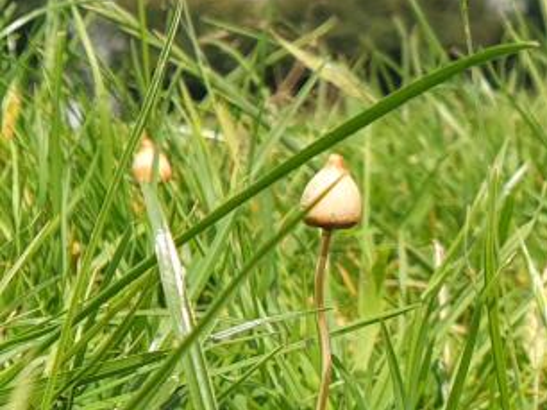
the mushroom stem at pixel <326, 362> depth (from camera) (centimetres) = 32.5
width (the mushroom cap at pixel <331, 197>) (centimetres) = 1.0
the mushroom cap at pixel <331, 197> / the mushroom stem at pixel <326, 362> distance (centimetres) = 3.0
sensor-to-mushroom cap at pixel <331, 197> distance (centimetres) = 33.3
